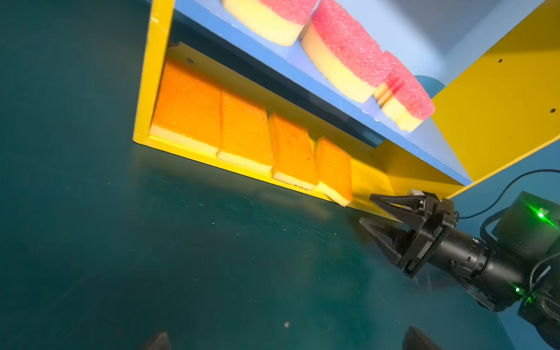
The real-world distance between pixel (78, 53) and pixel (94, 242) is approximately 0.21 m.
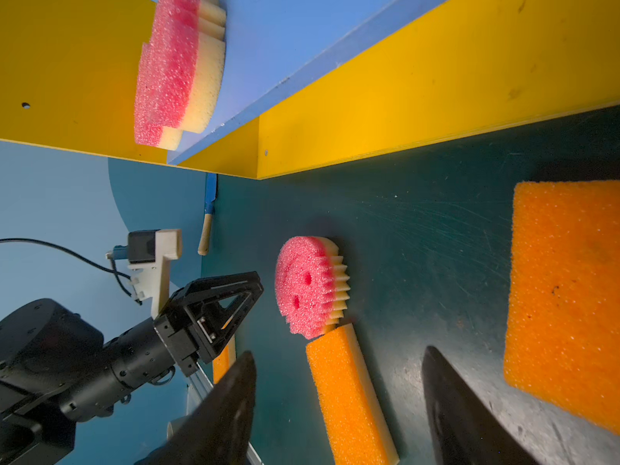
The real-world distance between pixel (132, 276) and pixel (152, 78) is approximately 0.18 m.
